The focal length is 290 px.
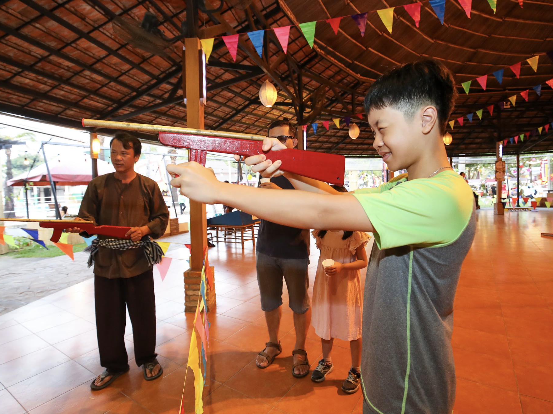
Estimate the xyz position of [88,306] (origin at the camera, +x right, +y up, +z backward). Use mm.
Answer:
(-2375, -1259, -3602)

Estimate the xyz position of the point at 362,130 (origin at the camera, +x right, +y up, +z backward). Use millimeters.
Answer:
(3902, 3496, -13295)

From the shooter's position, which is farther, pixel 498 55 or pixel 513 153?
pixel 513 153

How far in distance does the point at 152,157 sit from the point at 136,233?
10.5 m

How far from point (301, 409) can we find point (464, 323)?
1.99 m

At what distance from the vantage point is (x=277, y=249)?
223cm

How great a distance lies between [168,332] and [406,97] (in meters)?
3.02

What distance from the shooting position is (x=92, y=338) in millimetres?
2822

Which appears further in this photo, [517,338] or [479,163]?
[479,163]

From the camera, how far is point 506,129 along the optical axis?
12526 mm

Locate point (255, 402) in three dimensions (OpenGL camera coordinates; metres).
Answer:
(-0.15, -1.32, -1.94)

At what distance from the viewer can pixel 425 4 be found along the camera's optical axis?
14.7 ft

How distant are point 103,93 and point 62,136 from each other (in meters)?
2.08

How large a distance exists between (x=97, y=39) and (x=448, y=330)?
18.8 ft

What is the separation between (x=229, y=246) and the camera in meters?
7.31

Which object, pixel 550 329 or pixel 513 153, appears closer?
pixel 550 329

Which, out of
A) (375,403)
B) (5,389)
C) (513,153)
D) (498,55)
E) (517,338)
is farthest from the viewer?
(513,153)

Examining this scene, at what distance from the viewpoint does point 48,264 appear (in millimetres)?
6064

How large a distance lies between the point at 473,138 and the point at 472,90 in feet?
21.4

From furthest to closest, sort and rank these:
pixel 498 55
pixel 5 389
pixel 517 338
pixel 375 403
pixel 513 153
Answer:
pixel 513 153, pixel 498 55, pixel 517 338, pixel 5 389, pixel 375 403

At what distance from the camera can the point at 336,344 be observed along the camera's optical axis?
2.64 m

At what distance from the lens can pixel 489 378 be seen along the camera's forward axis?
2112mm

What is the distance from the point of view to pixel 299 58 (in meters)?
6.54
